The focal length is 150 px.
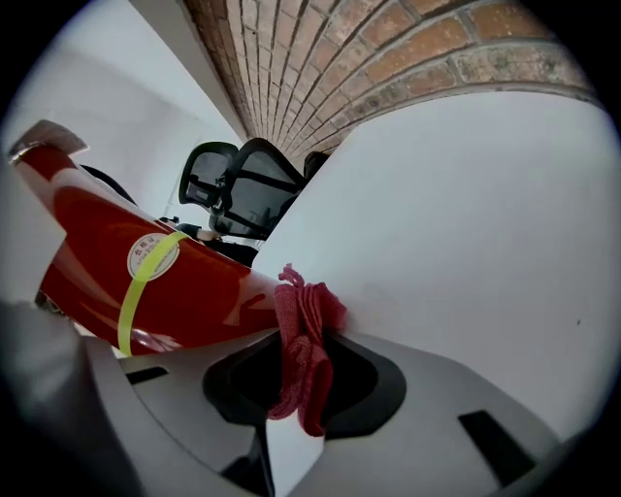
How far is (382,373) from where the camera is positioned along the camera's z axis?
1.86 inches

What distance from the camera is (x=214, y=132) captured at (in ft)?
5.17

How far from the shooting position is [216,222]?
64.2cm

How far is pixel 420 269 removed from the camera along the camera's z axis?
90 millimetres

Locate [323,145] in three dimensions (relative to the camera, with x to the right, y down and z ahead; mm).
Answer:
(94, -609, 693)

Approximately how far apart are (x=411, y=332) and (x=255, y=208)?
0.69m

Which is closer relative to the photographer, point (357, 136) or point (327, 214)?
point (327, 214)

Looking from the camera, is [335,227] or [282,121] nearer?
[335,227]

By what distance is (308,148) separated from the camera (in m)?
0.88

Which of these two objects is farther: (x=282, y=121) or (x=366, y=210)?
(x=282, y=121)

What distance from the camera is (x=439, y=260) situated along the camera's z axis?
0.267 ft

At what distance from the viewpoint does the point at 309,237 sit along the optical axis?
258mm

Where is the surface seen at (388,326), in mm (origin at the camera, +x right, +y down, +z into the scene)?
(58, 50, 90)

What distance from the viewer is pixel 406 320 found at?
0.08 metres

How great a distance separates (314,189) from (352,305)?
0.32 m

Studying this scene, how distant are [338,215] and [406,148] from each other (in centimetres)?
14.2

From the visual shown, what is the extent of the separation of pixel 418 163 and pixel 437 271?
13.3 cm

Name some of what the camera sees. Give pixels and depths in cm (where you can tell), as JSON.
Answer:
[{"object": "cloth", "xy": [299, 335], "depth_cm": 9.0}, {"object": "fire extinguisher", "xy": [166, 282]}]
